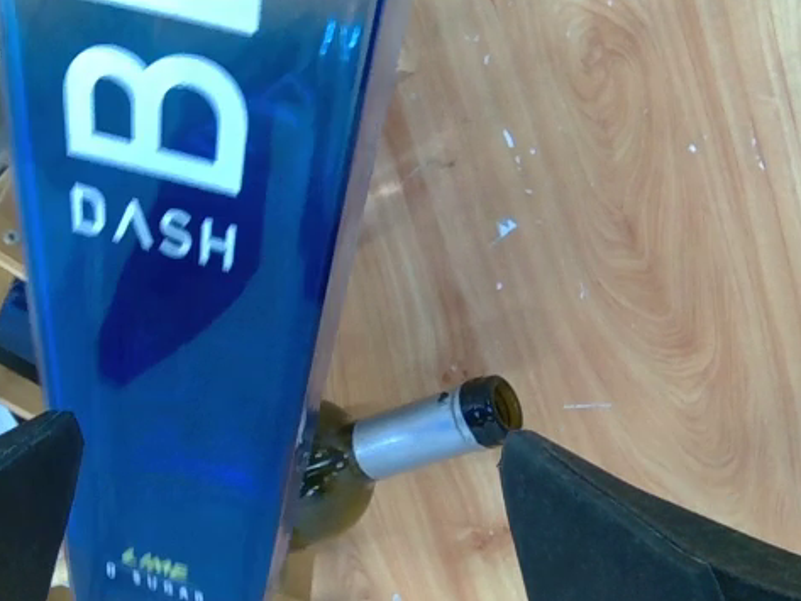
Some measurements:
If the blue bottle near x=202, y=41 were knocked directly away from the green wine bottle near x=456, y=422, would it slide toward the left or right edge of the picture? left
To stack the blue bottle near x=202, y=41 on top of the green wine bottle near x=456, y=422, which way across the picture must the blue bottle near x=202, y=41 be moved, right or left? right
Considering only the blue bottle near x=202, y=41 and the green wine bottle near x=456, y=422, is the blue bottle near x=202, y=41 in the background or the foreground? the foreground
